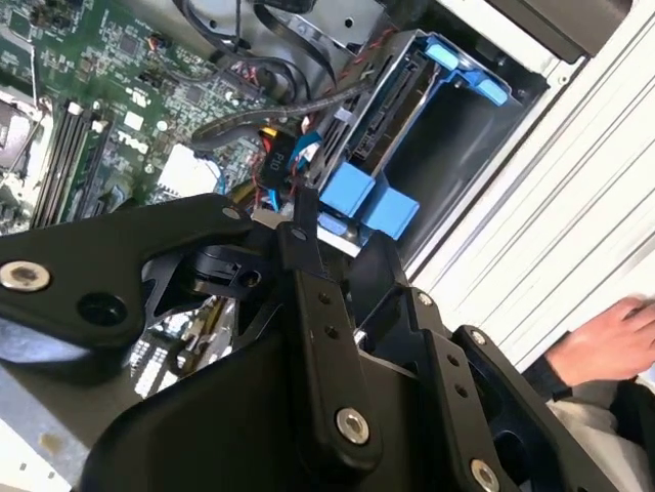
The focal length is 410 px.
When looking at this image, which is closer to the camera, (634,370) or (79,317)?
(79,317)

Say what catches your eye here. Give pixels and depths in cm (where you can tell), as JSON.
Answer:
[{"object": "black wire plug", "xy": [274, 162]}, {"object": "disk", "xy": [381, 115], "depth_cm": 21.4}]

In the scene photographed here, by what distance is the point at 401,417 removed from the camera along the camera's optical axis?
0.081 metres

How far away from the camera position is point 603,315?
57.5 centimetres

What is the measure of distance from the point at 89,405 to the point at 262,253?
5.8 centimetres

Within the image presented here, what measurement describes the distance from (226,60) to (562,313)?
1.420 feet

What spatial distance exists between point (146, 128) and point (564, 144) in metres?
0.371

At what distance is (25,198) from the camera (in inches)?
14.59

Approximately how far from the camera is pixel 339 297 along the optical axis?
94 millimetres

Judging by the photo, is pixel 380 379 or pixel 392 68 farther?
pixel 392 68

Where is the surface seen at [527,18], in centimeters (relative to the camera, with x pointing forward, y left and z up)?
(17.6, -8.9, 9.9)

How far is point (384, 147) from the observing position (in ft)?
0.726

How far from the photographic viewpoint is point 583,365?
0.593 meters

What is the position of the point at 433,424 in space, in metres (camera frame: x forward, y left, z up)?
(0.079, -0.021, -0.035)

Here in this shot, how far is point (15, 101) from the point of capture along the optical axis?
32.9 centimetres

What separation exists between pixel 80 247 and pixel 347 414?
5.7 centimetres

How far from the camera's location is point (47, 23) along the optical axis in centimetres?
31.0

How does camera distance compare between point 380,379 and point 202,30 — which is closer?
point 380,379
